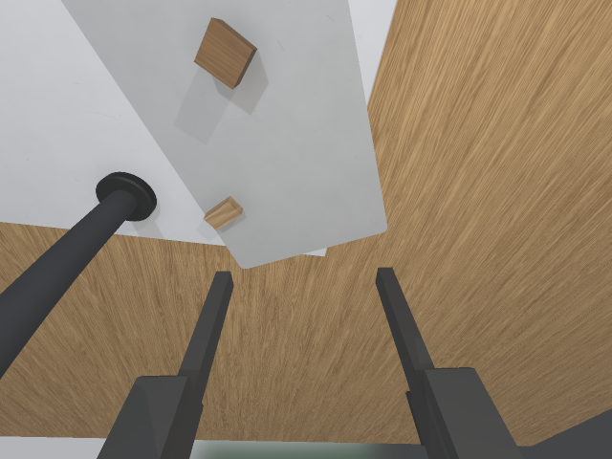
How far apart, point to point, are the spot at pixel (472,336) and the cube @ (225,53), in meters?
around 2.638 meters
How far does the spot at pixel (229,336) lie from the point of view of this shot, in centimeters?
around 208.4 centimeters
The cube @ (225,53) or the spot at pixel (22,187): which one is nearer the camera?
the cube @ (225,53)
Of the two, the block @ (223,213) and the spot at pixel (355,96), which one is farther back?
the block @ (223,213)
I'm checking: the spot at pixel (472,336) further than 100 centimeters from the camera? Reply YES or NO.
YES
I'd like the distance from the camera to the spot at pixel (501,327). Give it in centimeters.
around 212.3 centimeters
